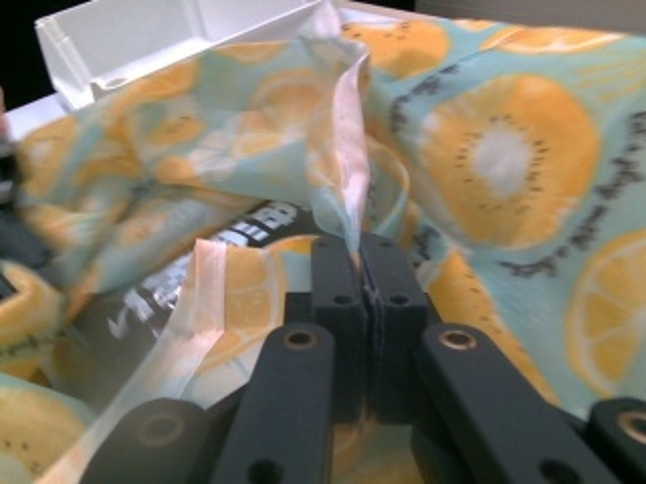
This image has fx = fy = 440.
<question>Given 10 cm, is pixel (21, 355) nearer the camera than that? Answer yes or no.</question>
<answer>No.</answer>
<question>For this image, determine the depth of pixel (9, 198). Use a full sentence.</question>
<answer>The depth at pixel (9, 198) is 17.0 cm.</answer>
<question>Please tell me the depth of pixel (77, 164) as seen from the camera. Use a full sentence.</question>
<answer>From the lens, pixel (77, 164) is about 18.7 cm away.</answer>
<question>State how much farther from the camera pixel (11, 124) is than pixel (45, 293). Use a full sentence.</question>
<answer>Along the optical axis, pixel (11, 124) lies beyond pixel (45, 293) by 33.9 cm.</answer>
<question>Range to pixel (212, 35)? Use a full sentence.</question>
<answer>The distance between the lens and pixel (212, 35) is 55.9 cm.</answer>
